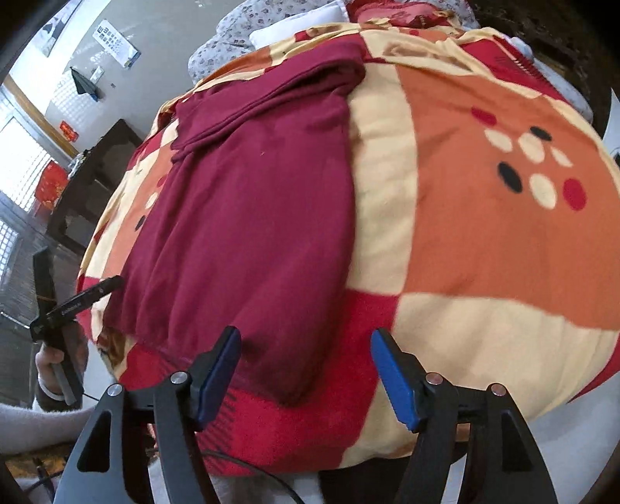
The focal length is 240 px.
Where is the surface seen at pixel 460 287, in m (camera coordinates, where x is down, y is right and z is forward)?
(0.012, 0.094, 0.122)

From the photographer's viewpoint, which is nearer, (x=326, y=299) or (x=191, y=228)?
(x=326, y=299)

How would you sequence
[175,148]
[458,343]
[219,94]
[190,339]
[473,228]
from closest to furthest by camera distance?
[458,343] < [473,228] < [190,339] < [219,94] < [175,148]

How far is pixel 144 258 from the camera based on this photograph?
273 millimetres

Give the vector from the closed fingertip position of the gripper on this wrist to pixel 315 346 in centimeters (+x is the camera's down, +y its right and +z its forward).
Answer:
(0.9, 0.5, 0.4)

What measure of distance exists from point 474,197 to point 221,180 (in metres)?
0.263

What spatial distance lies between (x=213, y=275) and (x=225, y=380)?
0.126m

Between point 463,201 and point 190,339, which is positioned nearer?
point 463,201

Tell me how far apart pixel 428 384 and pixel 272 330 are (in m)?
0.099

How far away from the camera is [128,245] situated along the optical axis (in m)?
0.340

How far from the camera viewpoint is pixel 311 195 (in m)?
0.188

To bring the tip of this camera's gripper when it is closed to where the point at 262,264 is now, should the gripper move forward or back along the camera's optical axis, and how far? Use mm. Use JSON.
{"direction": "forward", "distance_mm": 52}

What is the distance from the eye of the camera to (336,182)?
0.182m

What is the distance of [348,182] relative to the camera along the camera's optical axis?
7.00 inches

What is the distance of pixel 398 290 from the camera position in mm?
137

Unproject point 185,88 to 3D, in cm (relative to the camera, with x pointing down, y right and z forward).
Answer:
(-117.2, -79.0, 108.3)

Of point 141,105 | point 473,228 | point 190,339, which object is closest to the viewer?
point 473,228

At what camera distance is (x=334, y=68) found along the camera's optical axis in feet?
0.666

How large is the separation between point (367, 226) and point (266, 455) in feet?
0.561

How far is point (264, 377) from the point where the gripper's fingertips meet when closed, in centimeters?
3.9

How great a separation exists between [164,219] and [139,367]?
0.197m

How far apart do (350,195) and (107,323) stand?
1.126 ft

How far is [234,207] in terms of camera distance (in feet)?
0.751

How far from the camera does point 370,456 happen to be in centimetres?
10.8

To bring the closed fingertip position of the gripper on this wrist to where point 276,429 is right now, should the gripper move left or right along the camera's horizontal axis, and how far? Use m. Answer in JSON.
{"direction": "left", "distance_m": 0.019}

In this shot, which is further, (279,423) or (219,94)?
(219,94)

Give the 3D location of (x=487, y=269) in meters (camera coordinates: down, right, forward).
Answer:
(0.001, 0.114, 0.118)
